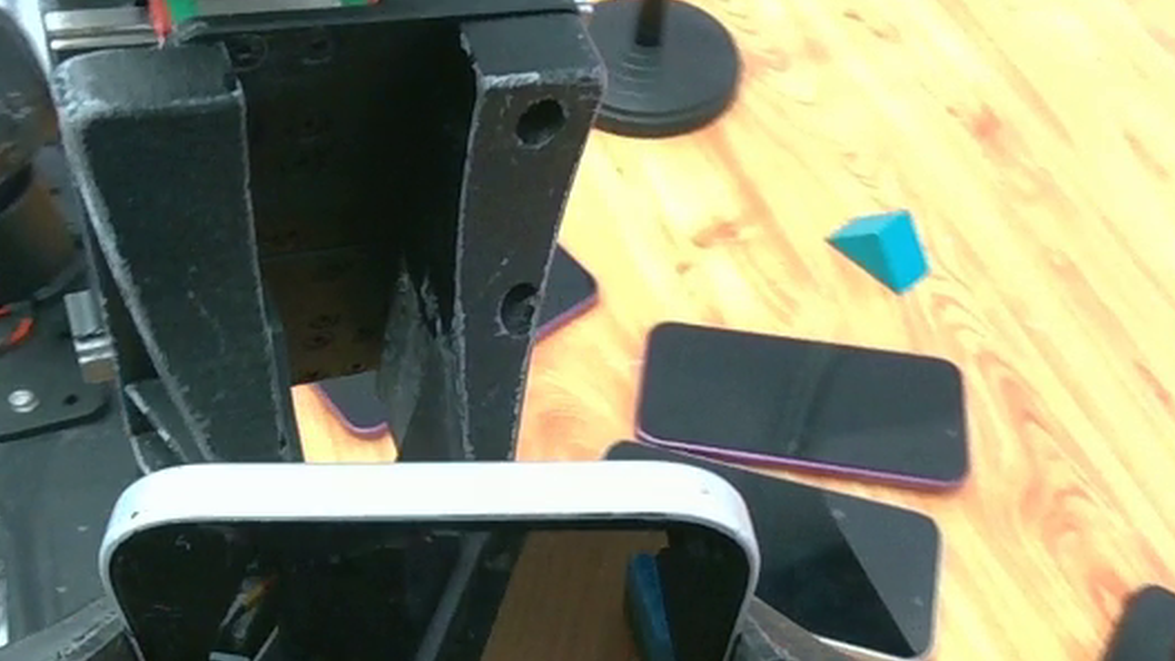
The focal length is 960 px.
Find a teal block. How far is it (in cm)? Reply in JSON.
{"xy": [884, 248], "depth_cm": 47.2}
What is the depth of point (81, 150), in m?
0.12
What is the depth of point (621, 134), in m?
0.54
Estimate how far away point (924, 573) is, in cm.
39.1
